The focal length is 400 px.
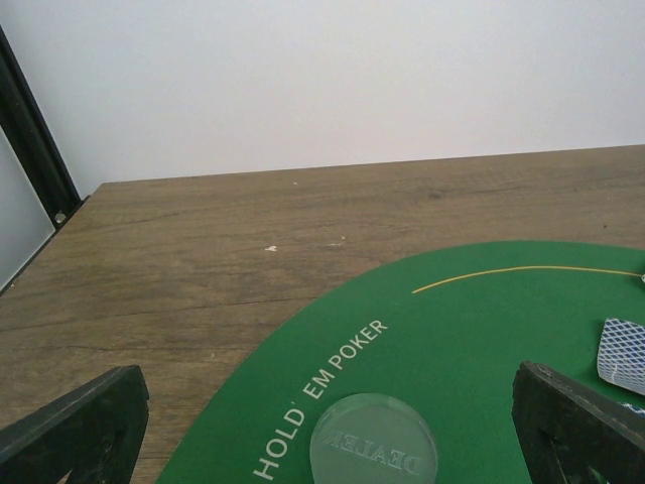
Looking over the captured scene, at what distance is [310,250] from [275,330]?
0.304 ft

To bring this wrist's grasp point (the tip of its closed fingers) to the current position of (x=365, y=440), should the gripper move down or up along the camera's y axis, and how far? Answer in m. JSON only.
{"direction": "down", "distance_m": 0.059}

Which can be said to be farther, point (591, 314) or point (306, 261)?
point (306, 261)

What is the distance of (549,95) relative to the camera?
45.2 cm

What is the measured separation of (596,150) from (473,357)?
15.60 inches

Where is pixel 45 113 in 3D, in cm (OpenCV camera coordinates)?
(-31.0, -14.6, 43.1)

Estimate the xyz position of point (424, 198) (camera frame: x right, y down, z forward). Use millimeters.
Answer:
(101, -49, 407)

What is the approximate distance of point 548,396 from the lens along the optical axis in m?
0.079

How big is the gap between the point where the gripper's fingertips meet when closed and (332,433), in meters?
0.114

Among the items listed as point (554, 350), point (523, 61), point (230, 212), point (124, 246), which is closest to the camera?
point (554, 350)

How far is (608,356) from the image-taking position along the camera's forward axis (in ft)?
0.750

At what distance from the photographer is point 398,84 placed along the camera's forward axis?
43.5 cm

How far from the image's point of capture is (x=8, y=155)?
1.358 ft

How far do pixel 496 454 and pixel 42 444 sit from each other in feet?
0.632

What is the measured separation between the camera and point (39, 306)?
29.7cm

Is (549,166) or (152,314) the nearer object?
(152,314)

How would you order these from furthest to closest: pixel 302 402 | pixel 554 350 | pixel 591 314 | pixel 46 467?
pixel 591 314
pixel 554 350
pixel 302 402
pixel 46 467

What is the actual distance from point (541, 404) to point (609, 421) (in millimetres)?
17

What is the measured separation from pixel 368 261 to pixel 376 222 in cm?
6.1

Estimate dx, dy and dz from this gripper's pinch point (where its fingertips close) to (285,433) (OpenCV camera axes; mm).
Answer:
(-22, 62, 108)

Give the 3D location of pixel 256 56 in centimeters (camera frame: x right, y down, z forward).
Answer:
(-7.3, -19.7, 41.1)

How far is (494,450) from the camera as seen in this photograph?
19.0cm

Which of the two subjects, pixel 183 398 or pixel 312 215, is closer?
pixel 183 398

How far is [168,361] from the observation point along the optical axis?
0.248 metres

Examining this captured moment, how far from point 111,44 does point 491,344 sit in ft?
1.452

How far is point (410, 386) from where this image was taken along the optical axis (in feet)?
0.728

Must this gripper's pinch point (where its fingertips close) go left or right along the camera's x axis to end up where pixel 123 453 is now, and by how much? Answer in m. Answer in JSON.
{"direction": "left", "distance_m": 0.044}
